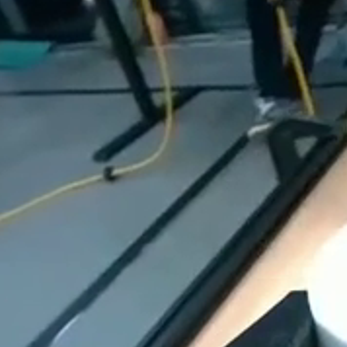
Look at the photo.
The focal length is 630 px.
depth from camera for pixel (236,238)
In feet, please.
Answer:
1.7
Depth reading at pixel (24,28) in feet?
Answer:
16.5
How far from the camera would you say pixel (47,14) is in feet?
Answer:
16.0
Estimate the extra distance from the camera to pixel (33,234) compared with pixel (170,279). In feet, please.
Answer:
1.9
